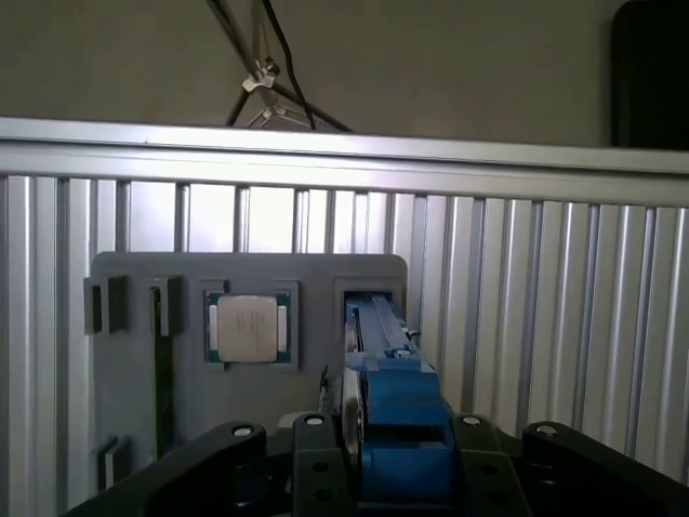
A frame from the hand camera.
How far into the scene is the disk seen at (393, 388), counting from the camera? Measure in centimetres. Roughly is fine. about 12 centimetres
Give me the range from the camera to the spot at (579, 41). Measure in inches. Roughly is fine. about 45 inches
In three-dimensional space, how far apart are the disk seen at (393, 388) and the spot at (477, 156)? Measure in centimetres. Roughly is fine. about 22 centimetres
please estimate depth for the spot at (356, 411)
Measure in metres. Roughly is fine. about 0.12 metres
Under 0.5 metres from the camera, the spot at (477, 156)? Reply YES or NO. YES
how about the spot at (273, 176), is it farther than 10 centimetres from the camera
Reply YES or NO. YES
